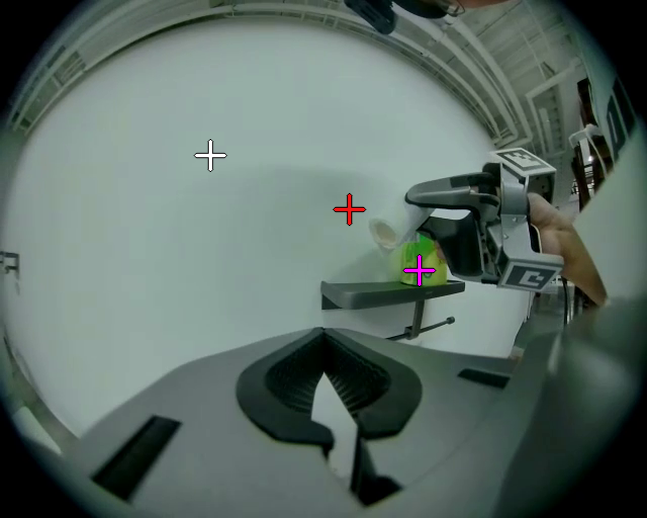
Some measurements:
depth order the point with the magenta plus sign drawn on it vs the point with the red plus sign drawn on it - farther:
the point with the red plus sign drawn on it
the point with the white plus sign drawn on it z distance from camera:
8.1 inches
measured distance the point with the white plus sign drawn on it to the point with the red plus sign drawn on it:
10.8 inches
